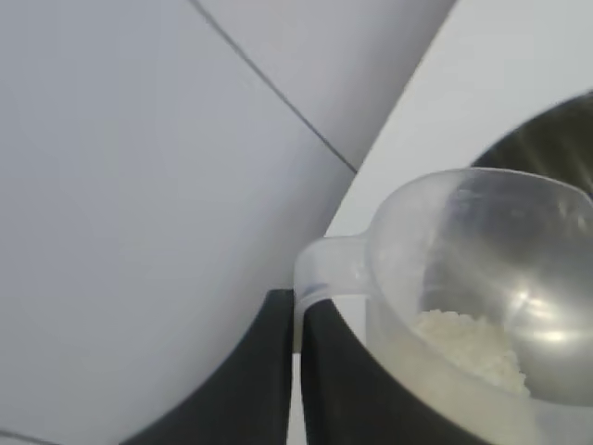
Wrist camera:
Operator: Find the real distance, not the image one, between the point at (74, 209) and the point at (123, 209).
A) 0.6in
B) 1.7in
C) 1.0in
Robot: B
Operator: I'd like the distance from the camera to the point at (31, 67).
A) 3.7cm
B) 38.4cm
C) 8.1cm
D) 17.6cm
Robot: B
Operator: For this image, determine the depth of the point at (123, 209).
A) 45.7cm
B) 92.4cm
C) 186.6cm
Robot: A
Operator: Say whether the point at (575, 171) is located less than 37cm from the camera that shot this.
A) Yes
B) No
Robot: A
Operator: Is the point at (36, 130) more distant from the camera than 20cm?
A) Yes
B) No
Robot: A
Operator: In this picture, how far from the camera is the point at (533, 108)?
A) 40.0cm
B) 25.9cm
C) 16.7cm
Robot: A
